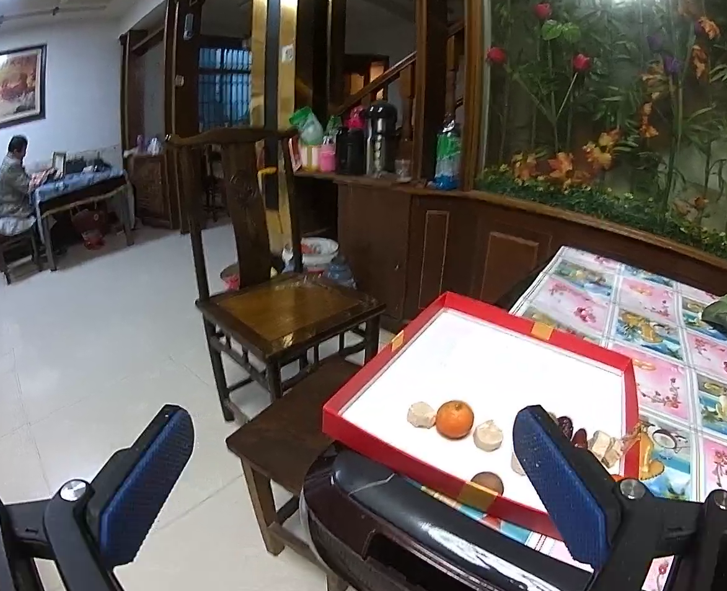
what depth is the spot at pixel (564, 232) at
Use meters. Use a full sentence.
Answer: As far as I can tell, the spot at pixel (564, 232) is 1.37 m from the camera.
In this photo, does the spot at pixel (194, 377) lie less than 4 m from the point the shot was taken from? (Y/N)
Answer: Y.
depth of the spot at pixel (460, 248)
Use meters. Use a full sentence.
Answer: The range from the camera to the spot at pixel (460, 248) is 1.70 m.
